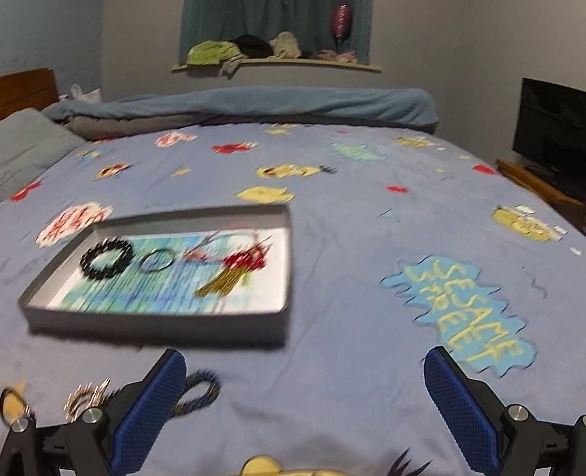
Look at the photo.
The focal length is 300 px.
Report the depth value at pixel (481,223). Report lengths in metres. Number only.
0.41
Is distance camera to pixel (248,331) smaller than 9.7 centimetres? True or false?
False.
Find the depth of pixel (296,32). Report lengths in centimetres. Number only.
234
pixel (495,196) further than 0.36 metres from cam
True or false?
True.
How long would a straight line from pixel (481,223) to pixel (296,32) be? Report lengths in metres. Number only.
2.75
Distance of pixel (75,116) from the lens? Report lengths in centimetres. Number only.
105
